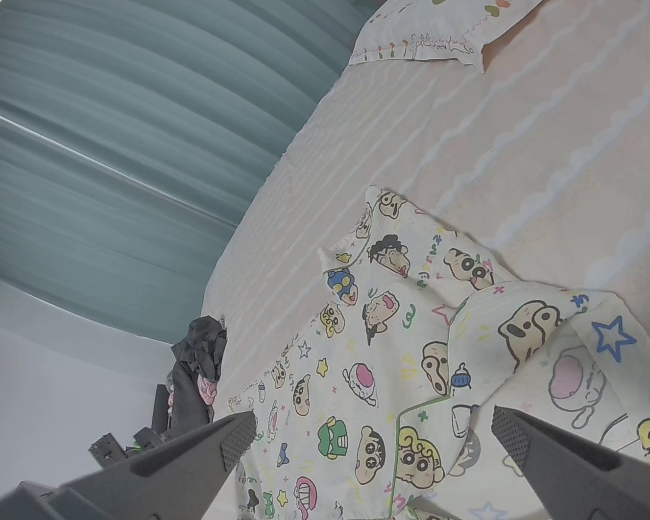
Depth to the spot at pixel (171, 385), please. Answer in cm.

Estimated at 79.7cm.

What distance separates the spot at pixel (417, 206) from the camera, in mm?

It's about 269mm away.

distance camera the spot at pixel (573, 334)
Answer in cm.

10.3cm from the camera.

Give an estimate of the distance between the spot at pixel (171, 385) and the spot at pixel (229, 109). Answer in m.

I'd say 1.377m.

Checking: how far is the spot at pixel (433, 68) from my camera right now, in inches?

Approximately 14.6in.

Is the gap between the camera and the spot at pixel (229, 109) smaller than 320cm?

Yes.

